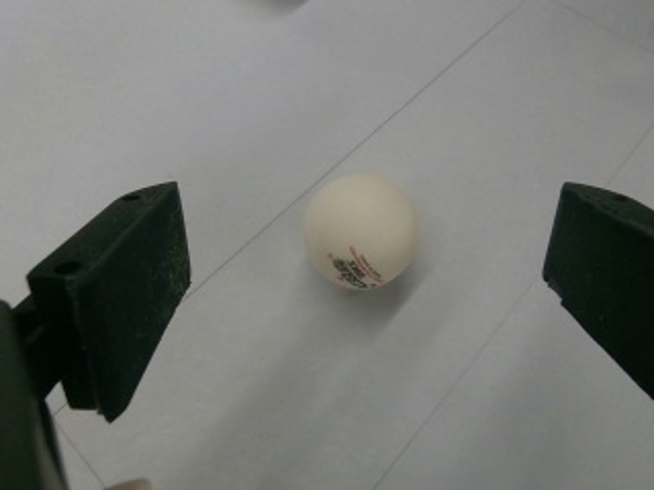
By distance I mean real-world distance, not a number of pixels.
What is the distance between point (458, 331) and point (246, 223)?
0.092 metres

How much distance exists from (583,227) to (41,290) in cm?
9.6

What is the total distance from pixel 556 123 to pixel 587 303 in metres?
0.147

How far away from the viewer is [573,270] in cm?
9.1

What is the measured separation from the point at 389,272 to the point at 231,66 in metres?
0.142

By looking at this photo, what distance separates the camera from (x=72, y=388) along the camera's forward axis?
71 millimetres

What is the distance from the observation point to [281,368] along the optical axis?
0.507ft

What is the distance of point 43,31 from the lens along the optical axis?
0.764 ft

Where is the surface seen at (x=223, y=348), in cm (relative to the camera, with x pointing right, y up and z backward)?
(-3.6, -3.6, -15.8)

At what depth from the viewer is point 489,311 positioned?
164 millimetres

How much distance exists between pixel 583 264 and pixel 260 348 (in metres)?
0.108

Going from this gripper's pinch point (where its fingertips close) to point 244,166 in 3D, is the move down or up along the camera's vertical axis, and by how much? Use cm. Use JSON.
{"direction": "up", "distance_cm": 2.9}

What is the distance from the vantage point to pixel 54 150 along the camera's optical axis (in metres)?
0.198

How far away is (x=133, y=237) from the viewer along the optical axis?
0.259ft

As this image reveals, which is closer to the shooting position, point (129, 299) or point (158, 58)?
point (129, 299)

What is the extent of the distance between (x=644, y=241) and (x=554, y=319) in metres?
0.099

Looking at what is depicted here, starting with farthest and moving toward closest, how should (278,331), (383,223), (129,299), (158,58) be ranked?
(158,58) > (278,331) > (383,223) > (129,299)

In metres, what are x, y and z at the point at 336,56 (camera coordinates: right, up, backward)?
(0.005, 0.096, -0.225)

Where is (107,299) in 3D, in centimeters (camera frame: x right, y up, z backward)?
(-3.4, -0.9, -7.0)

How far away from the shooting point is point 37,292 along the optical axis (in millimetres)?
66

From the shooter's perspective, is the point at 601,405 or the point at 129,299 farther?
the point at 601,405

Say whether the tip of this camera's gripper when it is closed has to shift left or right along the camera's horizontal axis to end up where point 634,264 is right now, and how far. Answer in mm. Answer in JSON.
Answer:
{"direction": "right", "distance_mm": 46}

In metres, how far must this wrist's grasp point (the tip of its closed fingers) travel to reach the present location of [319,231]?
0.036

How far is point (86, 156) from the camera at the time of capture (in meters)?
0.196

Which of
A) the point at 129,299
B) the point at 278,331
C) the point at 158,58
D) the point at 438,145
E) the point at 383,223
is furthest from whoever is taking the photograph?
the point at 158,58

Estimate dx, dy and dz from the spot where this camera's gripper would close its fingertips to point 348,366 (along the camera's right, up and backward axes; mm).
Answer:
(0, -47, -47)
